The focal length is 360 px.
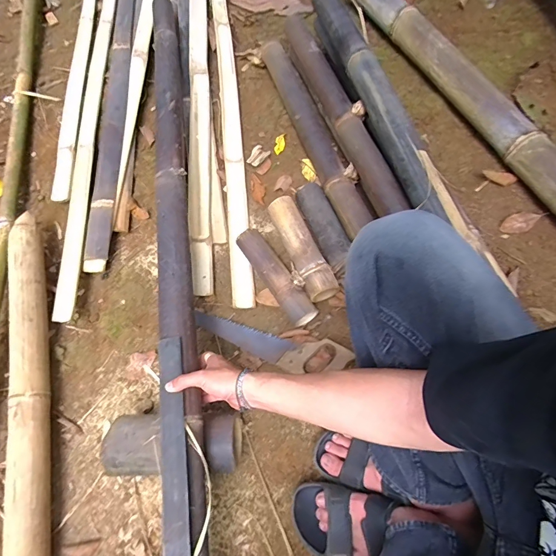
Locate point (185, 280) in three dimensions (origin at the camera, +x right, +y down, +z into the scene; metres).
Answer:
(-0.167, 0.004, 0.649)

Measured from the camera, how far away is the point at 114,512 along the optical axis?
0.64 m

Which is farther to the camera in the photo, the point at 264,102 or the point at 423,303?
the point at 264,102

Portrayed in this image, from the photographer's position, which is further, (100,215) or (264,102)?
(264,102)

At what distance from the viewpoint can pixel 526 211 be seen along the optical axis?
0.83 m

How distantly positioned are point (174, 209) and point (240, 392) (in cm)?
38.9

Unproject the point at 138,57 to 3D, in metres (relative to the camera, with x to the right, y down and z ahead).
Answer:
(-0.401, -0.634, 1.036)

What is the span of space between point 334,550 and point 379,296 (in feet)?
1.39

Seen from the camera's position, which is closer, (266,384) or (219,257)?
(266,384)

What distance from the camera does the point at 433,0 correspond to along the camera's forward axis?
121.5cm

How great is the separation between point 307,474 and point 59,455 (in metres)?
0.46

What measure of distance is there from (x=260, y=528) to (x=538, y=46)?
1.30m

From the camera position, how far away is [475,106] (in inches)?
34.66

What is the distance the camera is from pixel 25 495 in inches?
23.14

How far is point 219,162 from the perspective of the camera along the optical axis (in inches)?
37.13

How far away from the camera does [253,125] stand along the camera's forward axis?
101.3 centimetres

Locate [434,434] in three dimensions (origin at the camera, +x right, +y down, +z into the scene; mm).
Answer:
(156, 156, 359)

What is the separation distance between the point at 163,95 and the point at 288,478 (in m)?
0.88

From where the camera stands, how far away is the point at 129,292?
0.79 meters

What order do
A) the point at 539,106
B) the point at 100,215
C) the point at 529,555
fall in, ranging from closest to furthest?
the point at 529,555
the point at 100,215
the point at 539,106

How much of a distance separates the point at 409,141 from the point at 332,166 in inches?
7.93

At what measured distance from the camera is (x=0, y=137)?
960mm

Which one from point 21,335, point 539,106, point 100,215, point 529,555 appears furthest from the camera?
point 539,106
